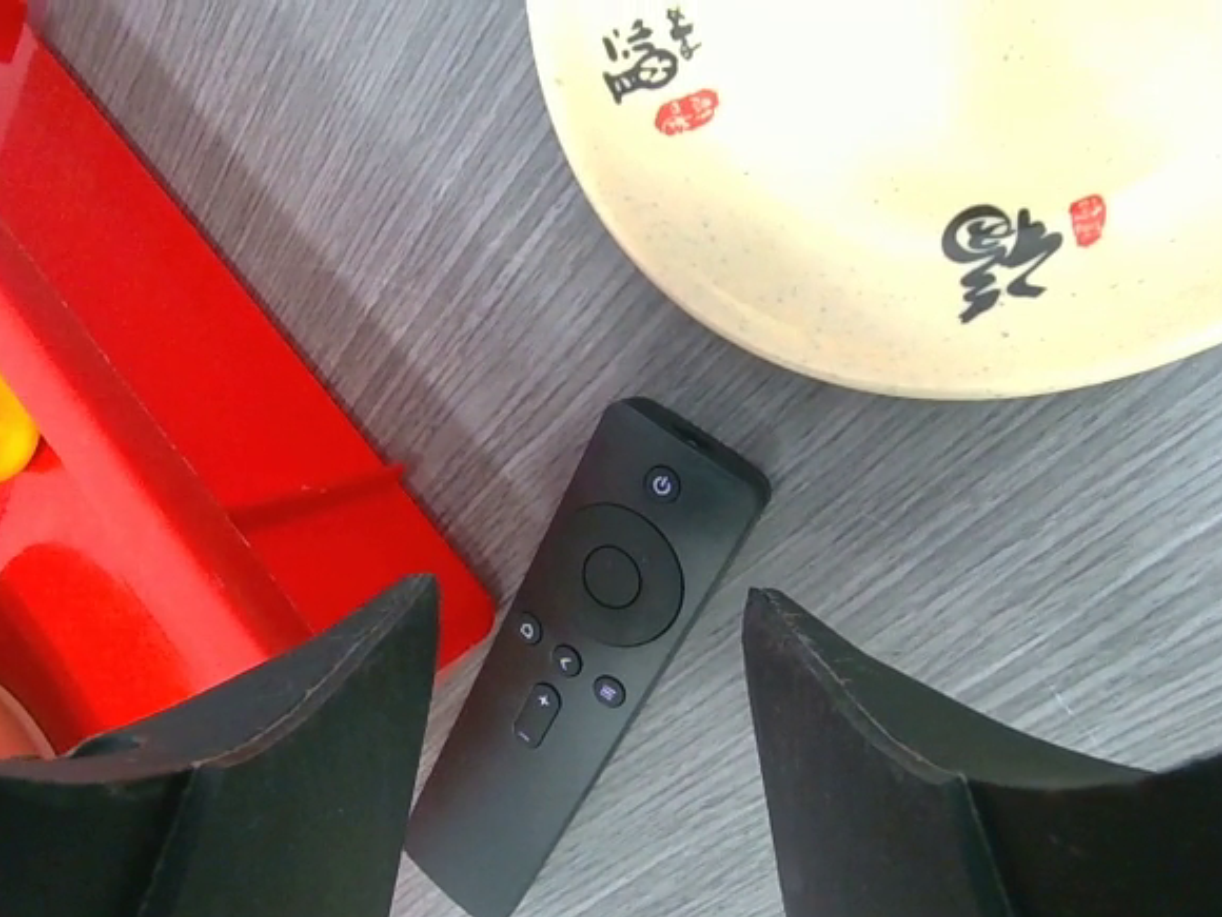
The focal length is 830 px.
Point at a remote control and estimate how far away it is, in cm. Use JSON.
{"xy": [593, 654], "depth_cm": 18.5}
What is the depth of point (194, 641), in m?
0.141
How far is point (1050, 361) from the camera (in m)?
0.126
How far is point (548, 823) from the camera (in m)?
0.206
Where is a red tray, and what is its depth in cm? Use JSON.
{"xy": [135, 357], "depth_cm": 17.6}
